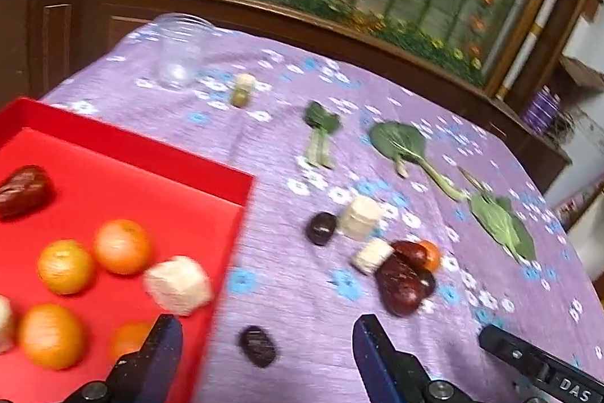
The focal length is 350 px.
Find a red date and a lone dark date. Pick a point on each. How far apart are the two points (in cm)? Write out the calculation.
Red date: pixel (20, 192), depth ≈ 19.4 cm
Lone dark date: pixel (258, 347), depth ≈ 19.8 cm
Offset in the image plane ≈ 19.0 cm
Depth offset = 19.8 - 19.4 = 0.4 cm
Total distance = √(offset in the image plane² + depth offset²) = √(19.0² + 0.4²) = 19.0 cm
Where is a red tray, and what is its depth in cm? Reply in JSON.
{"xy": [134, 145], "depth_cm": 26.8}
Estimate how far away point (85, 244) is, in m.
0.216
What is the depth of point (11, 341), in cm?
14.7
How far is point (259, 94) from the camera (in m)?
0.459
